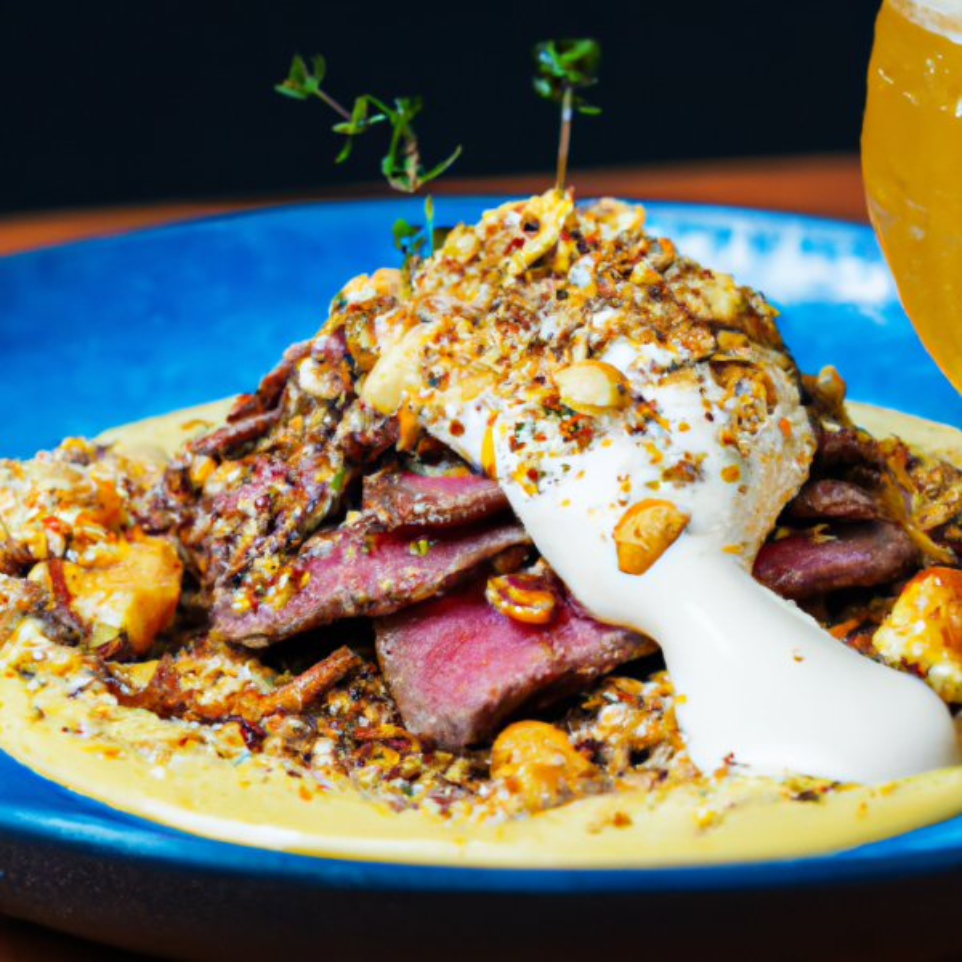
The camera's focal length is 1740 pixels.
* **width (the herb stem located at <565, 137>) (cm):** 0.2
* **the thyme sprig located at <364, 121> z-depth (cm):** 39.1
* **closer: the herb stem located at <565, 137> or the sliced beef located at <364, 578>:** sliced beef
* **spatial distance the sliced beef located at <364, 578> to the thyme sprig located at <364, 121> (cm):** 11.1
